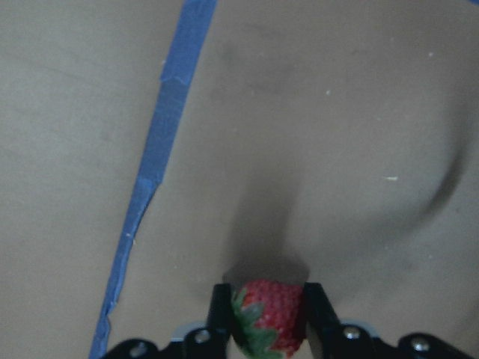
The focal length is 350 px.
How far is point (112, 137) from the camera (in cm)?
13.2
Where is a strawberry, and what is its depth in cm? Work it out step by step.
Position in the image: (268, 312)
Edge pixels: (236, 319), (304, 319)
Apparent size = 304 - 236 = 68 px
Physical size: about 2.7 cm
Depth = focal length * physical size / apparent size = 350 * 2.7 / 68 = 13.9 cm
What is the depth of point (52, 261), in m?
0.152
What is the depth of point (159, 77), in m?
0.124
